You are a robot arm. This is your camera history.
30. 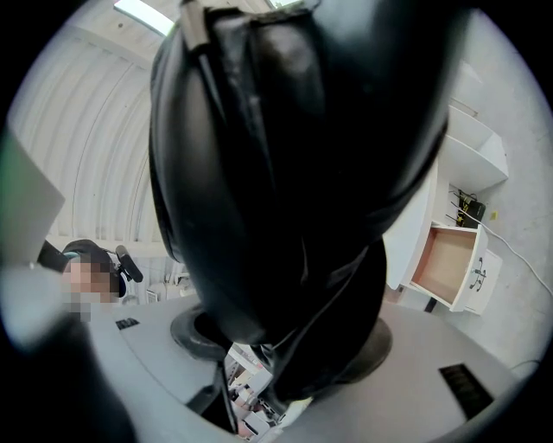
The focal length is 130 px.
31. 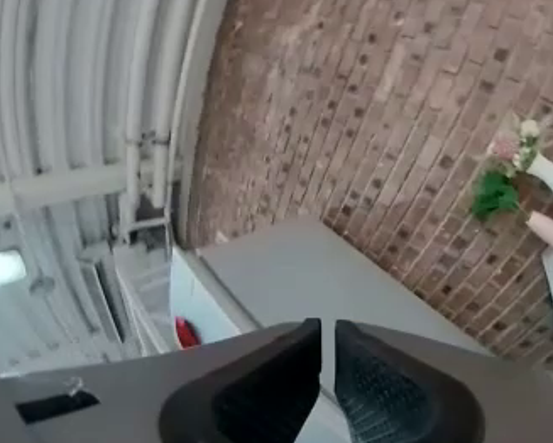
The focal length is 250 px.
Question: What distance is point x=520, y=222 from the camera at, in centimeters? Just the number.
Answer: 52.3

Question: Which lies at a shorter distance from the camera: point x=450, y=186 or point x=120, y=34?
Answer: point x=450, y=186

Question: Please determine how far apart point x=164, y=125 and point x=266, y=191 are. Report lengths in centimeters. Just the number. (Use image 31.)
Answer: 72.1

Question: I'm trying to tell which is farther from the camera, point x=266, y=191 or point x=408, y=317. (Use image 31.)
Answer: point x=266, y=191

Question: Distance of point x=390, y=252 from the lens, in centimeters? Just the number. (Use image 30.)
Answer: 60.0

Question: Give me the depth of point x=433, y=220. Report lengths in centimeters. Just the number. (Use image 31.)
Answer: 71.7

